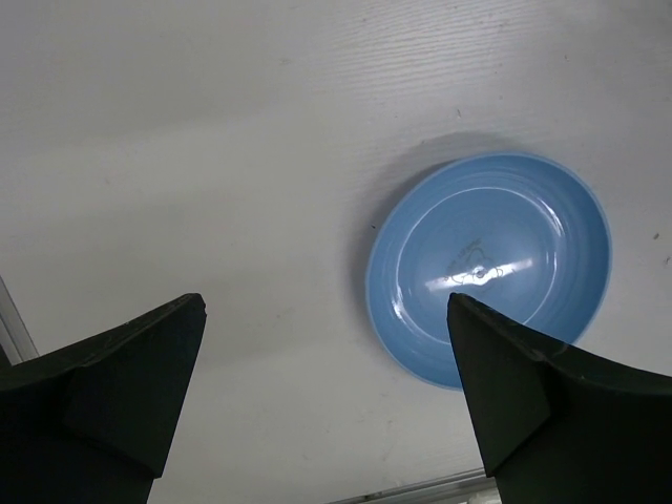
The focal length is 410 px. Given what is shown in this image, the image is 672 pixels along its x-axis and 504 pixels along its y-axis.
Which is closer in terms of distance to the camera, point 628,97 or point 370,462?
point 628,97

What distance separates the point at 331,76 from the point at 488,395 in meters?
0.248

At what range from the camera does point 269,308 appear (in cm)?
33.8

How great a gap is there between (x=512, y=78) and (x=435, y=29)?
0.224 ft

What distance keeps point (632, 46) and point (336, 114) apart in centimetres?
22.6

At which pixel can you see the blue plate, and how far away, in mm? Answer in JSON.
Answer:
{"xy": [489, 268], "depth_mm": 339}

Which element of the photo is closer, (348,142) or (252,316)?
(348,142)

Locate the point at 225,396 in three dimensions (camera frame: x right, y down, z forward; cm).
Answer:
(-10.0, 12.1, 35.9)

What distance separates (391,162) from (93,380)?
262 millimetres

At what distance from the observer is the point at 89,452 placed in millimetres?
85

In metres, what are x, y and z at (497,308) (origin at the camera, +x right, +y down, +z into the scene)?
(0.135, 0.043, 0.348)

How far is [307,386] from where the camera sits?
0.363m

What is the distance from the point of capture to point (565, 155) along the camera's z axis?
322mm

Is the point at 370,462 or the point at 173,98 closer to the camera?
the point at 173,98

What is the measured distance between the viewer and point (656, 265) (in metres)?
0.357

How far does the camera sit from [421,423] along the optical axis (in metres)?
0.386

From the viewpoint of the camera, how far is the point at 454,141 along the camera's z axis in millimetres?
311

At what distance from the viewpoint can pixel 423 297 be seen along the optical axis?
340 millimetres
